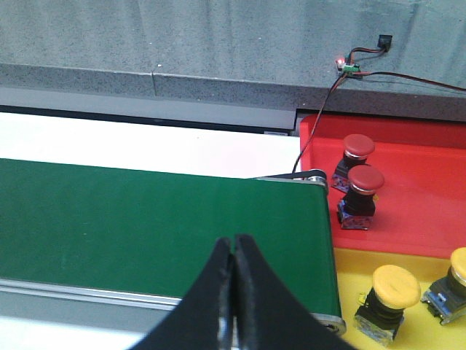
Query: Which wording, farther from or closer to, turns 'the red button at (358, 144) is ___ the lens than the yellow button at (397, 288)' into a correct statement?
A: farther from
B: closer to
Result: A
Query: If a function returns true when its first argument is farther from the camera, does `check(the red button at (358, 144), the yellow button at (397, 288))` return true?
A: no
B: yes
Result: B
